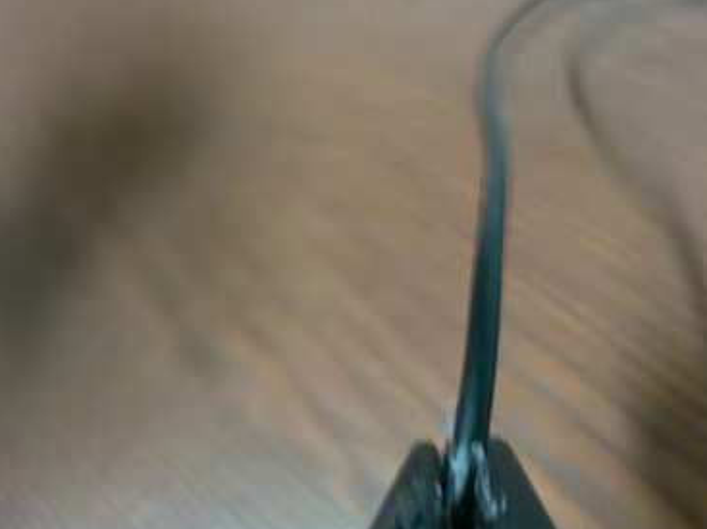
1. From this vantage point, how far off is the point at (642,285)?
19.2 centimeters
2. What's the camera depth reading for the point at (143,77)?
30.7 centimeters
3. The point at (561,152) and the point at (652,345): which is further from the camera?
the point at (561,152)
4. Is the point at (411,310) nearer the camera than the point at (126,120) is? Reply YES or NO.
YES
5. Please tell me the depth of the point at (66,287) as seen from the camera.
26.5 centimeters
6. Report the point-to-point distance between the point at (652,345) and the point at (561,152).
7.9 centimeters
